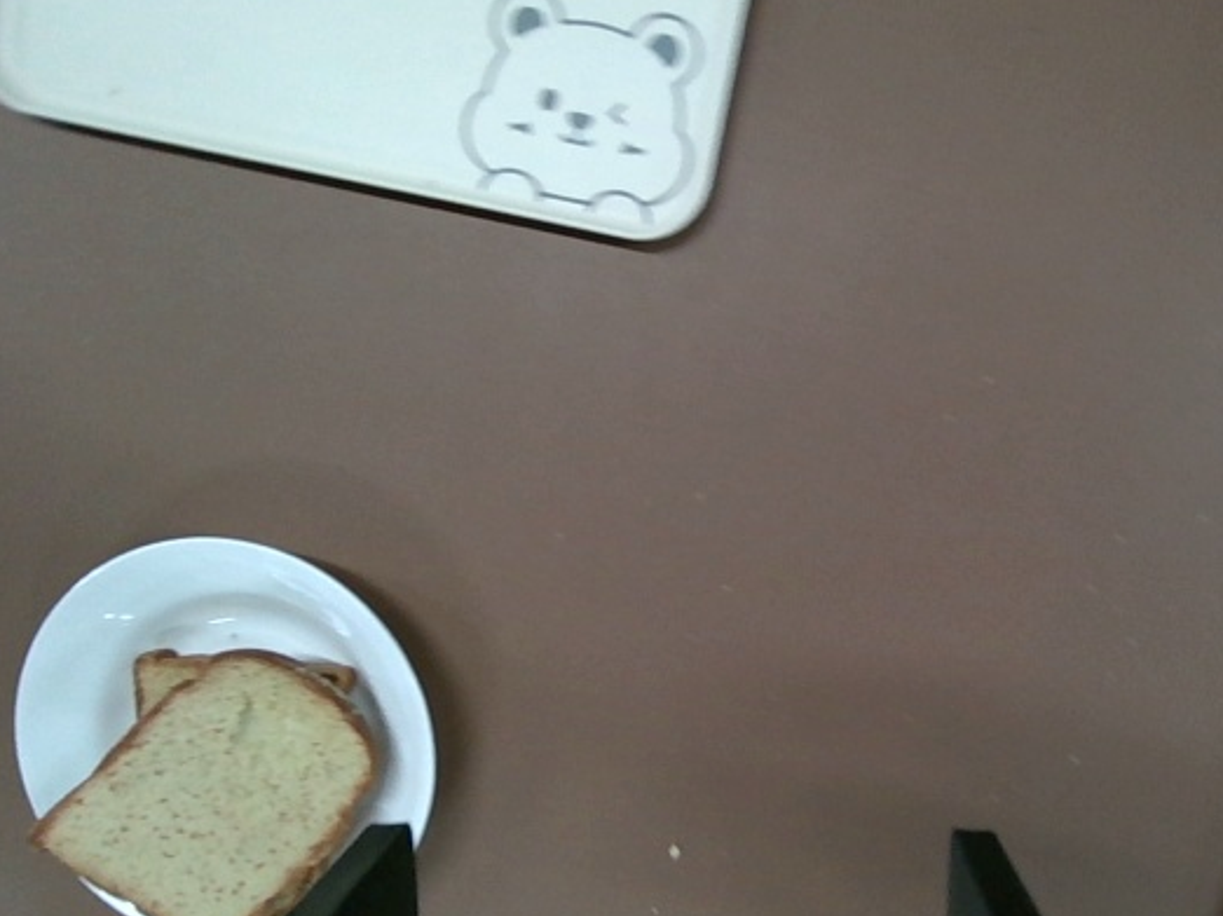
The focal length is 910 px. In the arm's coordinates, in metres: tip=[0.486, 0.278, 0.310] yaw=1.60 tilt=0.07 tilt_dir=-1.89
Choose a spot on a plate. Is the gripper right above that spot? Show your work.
Plate: pixel (137, 591)
Spot straight below the gripper: (762, 579)
Gap right in the picture ≈ -0.326 m
Gap up in the picture ≈ -0.002 m
Picture right, in the arm's axes = (cos(yaw), sin(yaw)) = (cos(1.60), sin(1.60)) = (-0.029, 1.000)
Picture up, in the arm's axes = (-sin(yaw), cos(yaw)) = (-1.000, -0.029)
Move = gap right × picture right + gap up × picture up = -0.326 × (-0.029, 1.000) + (-0.002) × (-1.000, -0.029) = (0.011, -0.326) m
Target = tip + move = (0.486, 0.278) + (0.011, -0.326) = (0.497, -0.048) m
Distance to move = √(0.011² + (-0.326)²) = 0.326 m
Lined up (within 0.02 m)? 0.326 ≥ 0.02, so no
